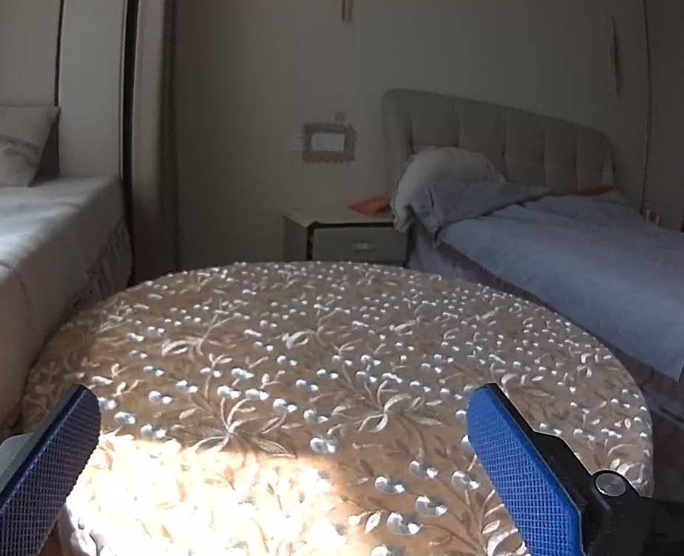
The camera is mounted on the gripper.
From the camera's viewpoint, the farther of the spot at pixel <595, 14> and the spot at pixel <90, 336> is the spot at pixel <595, 14>.
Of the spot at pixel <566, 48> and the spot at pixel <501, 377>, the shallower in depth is the spot at pixel <501, 377>.
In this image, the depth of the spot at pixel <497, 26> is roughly 2.31 meters.
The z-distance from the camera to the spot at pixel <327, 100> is 2.09 meters.
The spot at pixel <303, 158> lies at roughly 2.14 meters from the camera.
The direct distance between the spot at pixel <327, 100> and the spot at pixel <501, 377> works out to 1.88 meters.
